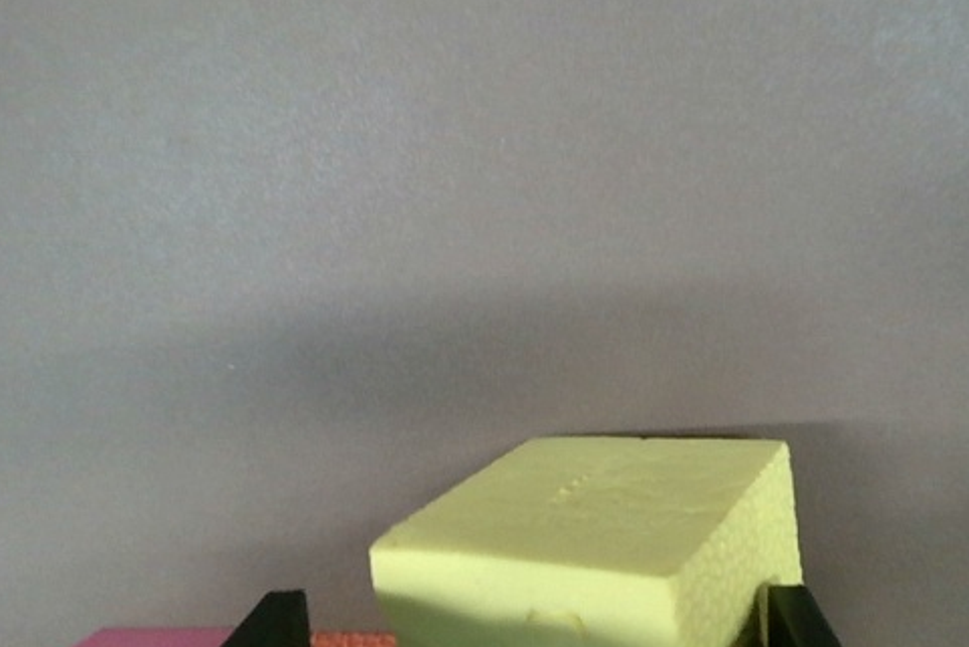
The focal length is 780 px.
The yellow block seen at (599, 603) within 2 cm of the fingers' ends? no
